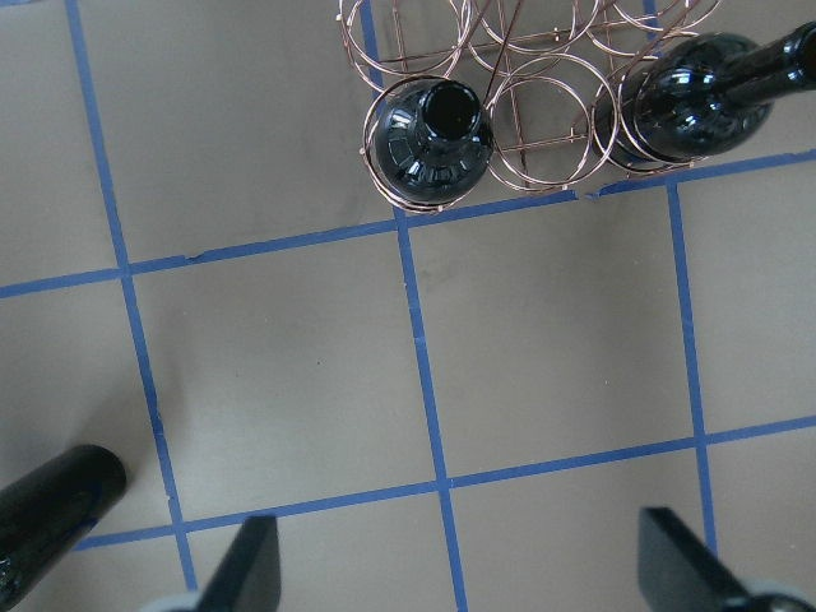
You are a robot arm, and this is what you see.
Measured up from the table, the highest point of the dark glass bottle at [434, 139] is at 0.257 metres.
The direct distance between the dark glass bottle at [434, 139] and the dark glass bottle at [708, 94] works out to 0.181 metres.
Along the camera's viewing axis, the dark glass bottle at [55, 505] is 0.434 metres out.
